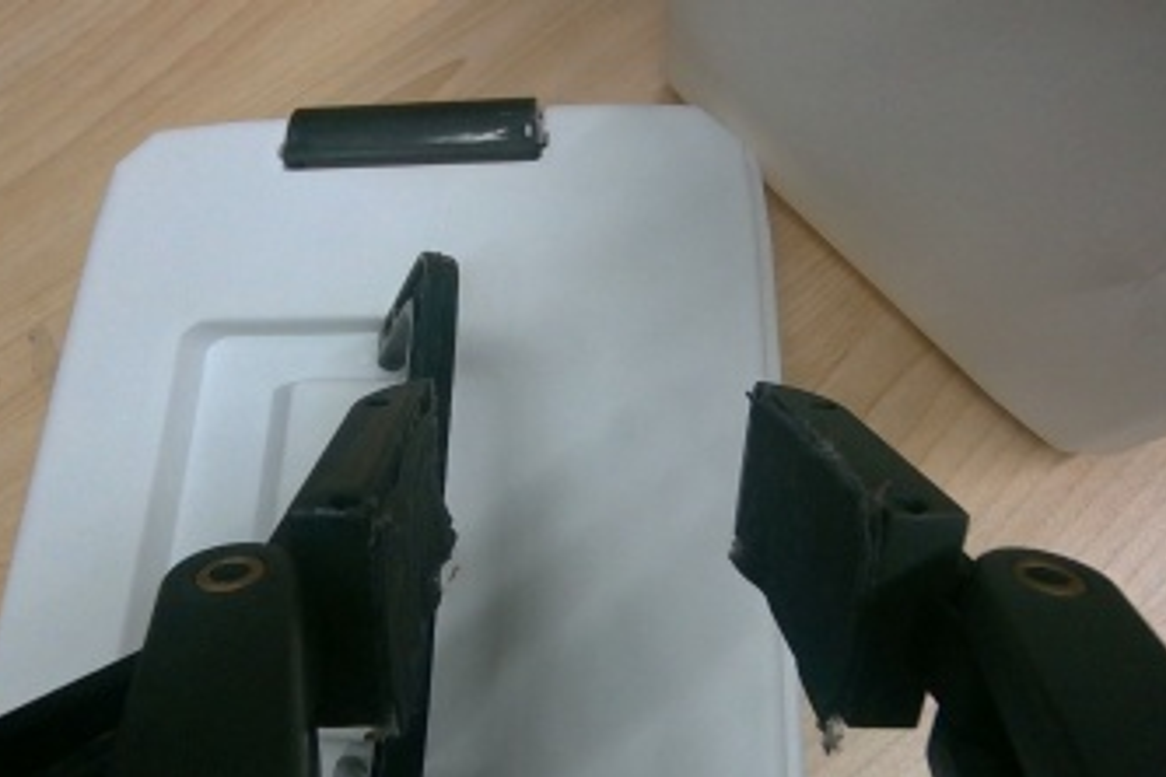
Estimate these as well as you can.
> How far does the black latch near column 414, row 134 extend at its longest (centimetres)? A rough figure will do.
7 centimetres
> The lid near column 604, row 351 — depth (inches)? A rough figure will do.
7 inches
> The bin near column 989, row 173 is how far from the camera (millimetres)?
141 millimetres
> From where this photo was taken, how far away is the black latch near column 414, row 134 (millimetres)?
196 millimetres
